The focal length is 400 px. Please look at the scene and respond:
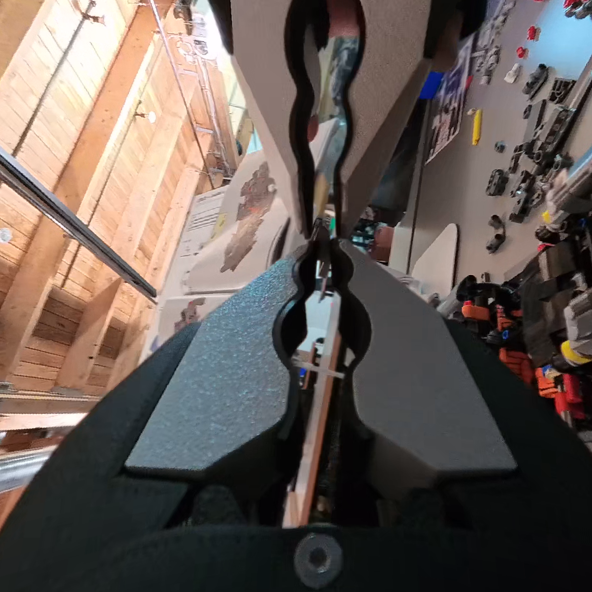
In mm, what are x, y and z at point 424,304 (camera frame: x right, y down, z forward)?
(33, 2, 98)

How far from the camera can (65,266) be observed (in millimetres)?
4266

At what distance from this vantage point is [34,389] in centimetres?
426.5

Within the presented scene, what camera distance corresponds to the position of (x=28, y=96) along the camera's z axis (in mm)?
3311

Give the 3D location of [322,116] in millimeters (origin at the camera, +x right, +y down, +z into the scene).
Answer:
(50, -322, 696)

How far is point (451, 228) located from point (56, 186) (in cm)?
428.5

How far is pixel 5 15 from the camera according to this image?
2.852 metres

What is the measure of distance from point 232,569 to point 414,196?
70.0 cm

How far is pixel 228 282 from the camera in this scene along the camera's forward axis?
47.7cm

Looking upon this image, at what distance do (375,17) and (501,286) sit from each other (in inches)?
5.84

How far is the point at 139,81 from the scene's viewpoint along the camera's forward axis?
4407 millimetres

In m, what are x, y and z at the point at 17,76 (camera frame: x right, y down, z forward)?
(-2.123, -1.701, 3.170)

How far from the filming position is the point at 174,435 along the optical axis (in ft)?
0.232

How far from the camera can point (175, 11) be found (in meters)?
4.451

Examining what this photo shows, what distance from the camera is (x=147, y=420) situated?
0.074 meters
